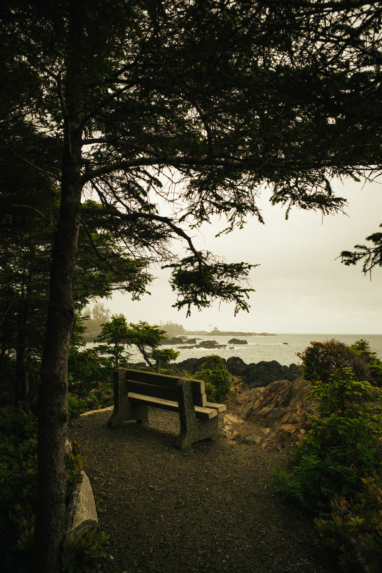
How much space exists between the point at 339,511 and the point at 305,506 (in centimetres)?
49

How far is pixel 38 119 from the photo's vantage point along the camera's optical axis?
3.90 m

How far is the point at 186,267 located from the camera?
14.9ft

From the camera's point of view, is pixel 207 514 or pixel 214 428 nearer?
pixel 207 514

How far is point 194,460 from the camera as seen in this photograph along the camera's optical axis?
4.65 m

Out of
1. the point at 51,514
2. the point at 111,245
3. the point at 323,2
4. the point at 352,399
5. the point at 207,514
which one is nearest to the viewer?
the point at 323,2

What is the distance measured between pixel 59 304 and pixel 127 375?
3.47 m

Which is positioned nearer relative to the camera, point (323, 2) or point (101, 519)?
point (323, 2)

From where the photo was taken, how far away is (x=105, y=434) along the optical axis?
5.36 meters

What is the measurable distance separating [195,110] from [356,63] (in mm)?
1859

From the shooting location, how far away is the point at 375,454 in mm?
3711

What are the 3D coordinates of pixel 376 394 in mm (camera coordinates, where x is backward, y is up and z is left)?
(-6480, -2389, -4120)

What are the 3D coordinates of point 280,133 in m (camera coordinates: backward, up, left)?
(-2.82, 1.48, -0.86)

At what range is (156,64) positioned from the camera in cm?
288

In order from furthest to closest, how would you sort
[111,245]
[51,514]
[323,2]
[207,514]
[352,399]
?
1. [111,245]
2. [352,399]
3. [207,514]
4. [51,514]
5. [323,2]

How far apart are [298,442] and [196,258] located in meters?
3.84

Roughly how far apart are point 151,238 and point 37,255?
3.28 metres

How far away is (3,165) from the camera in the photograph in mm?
3859

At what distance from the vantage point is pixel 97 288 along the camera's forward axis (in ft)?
23.3

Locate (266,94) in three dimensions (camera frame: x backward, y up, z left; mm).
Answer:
(-2262, 1490, -588)

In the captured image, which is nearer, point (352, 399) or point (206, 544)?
point (206, 544)

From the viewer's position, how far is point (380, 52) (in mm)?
1680

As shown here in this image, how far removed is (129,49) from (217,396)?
778cm
